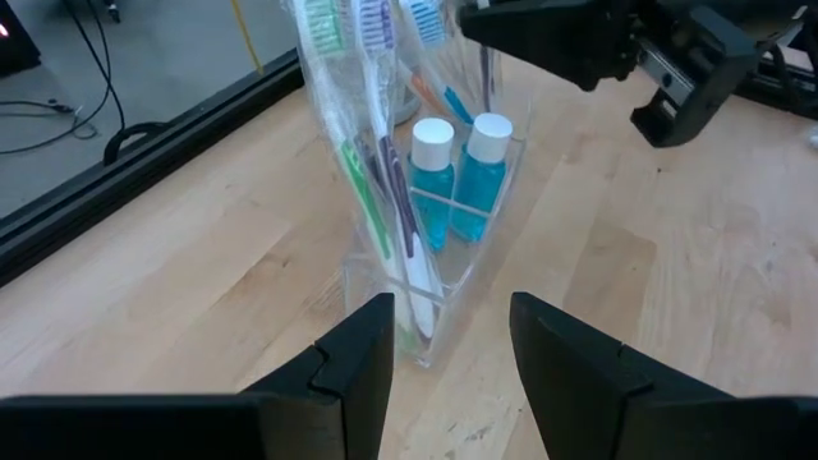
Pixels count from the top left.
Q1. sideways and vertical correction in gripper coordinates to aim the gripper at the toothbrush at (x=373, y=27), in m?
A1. Left 0.027 m, up 0.078 m

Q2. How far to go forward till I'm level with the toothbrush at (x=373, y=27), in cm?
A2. Approximately 9.5 cm

